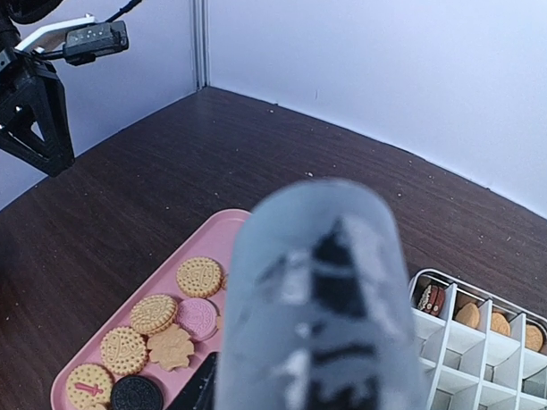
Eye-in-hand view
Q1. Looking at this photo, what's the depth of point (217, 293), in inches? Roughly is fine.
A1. 11in

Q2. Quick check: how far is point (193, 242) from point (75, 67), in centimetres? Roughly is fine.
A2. 40cm

